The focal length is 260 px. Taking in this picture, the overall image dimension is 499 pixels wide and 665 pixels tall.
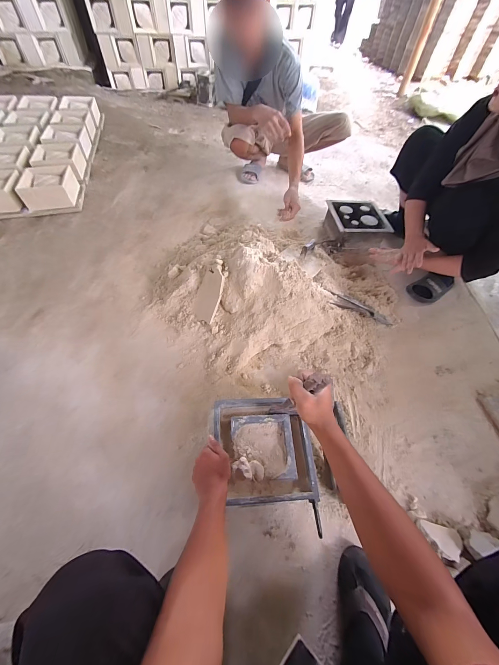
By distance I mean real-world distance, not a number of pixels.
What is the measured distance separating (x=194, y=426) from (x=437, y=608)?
1.931 ft

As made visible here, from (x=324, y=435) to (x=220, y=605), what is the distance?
0.834 feet

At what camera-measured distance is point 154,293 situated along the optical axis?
0.993 metres

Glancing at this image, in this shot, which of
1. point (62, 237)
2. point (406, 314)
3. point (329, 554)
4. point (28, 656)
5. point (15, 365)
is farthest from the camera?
point (62, 237)

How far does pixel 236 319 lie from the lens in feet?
2.828

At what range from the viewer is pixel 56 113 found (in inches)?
65.80

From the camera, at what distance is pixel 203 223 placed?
127.1cm

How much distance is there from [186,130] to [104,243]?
4.415 ft

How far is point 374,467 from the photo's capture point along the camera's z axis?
0.723m

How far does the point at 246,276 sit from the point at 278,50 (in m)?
0.933

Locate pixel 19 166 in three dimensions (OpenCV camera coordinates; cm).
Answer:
(-117.3, -84.9, 132.0)

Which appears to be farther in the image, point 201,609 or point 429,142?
point 429,142

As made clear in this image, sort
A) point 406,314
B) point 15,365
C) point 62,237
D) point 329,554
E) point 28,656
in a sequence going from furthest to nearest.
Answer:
1. point 62,237
2. point 406,314
3. point 15,365
4. point 329,554
5. point 28,656

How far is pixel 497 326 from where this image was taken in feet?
3.314

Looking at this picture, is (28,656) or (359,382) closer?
(28,656)

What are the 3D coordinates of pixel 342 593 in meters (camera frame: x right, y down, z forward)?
(0.199, 0.560, 0.555)

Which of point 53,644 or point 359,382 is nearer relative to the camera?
point 53,644

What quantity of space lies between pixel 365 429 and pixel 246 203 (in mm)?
1199

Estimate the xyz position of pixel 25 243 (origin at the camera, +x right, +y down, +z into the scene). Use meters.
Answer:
(-1.024, -0.408, 1.182)

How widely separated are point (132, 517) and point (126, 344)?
1.640 feet

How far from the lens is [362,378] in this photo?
863 millimetres

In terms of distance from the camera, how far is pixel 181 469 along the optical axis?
2.240 feet

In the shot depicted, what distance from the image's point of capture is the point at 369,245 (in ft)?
3.679
